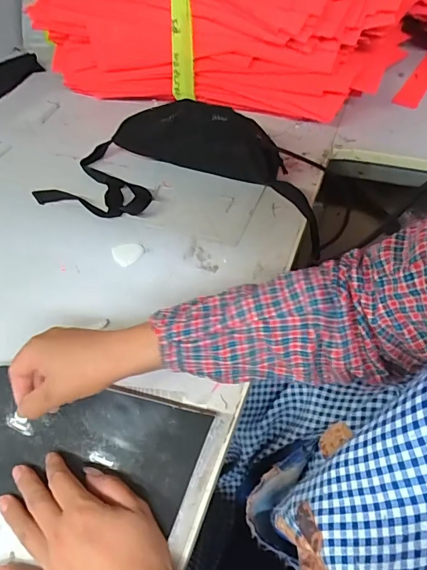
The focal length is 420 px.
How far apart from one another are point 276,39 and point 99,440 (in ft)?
2.109

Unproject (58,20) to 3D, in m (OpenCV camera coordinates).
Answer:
(-0.304, -0.519, 0.822)

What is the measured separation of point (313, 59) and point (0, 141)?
1.916 ft

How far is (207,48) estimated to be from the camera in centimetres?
73.9

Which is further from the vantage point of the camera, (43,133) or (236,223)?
(43,133)

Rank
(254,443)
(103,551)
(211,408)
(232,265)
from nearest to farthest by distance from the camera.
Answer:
(103,551)
(211,408)
(254,443)
(232,265)

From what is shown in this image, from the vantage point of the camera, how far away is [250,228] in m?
0.590

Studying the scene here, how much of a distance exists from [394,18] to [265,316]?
0.567 metres

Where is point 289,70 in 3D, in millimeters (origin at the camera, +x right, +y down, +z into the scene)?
(127, -359, 702)

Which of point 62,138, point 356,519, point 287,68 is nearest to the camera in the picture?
point 356,519

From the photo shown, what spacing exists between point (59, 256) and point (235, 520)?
421mm

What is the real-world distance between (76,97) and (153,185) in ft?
1.222

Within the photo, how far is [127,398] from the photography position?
1.360ft

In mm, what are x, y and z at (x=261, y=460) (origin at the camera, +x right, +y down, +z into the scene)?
(56, 204, 489)

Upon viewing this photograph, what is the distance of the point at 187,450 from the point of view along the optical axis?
1.227ft

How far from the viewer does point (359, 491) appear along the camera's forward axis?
0.270 meters

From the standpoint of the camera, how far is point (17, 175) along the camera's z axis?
0.720m

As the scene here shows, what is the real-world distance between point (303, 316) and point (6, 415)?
300mm

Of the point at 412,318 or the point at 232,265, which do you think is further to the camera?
the point at 232,265

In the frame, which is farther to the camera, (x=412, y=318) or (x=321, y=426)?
(x=321, y=426)

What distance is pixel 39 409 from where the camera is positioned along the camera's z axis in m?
0.366

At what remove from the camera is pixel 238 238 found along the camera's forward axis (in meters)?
0.575

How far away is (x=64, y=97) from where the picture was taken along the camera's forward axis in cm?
89.5
